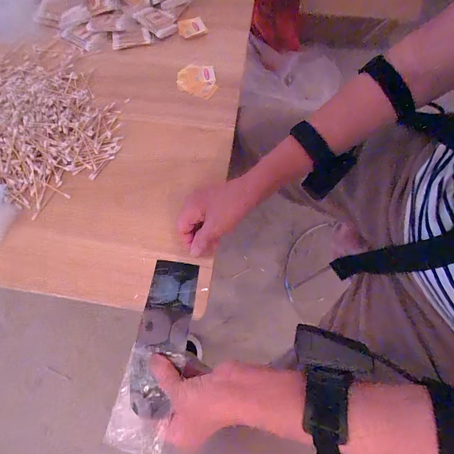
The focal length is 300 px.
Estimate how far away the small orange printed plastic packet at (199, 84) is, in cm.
55.6
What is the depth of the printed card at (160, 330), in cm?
37.3
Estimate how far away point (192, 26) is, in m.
0.60
